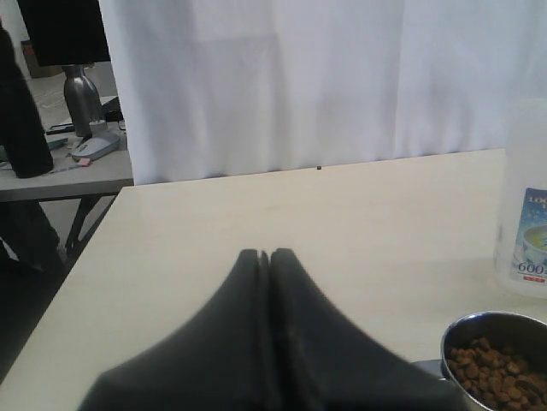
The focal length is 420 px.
Q1. Could you estimate how far the point at (x=363, y=240) is from the camera in centimetres? Format: JSON
A1. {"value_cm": 49.8}

Q2. Depth-wise, the point at (x=479, y=207) or the point at (x=203, y=155): which comes first? Format: JSON
A2. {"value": "point at (x=479, y=207)"}

Q3. i need the depth for the point at (x=502, y=127)
Use centimetres. Format: JSON
A3. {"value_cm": 68.1}

Q4. How far does the point at (x=235, y=391) lie from the point of view of this shot in centimetres? Format: JSON
A4. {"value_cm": 5.1}

Q5. How far is the point at (x=479, y=207) to the point at (x=170, y=354) in centimetres? Format: JSON
A5. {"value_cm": 55.3}

Q6. The point at (x=170, y=354) or the point at (x=210, y=113): which one is farther away from the camera? Format: JSON
A6. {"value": "point at (x=210, y=113)"}

Q7. I want to know how far the point at (x=363, y=240) is from the point at (x=502, y=127). Use centimetres. Format: JSON
A7. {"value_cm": 35.6}

Q8. Next, the distance between the point at (x=203, y=155) and the point at (x=210, y=113). Use centimetres. Format: JSON
A8. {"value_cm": 7.2}

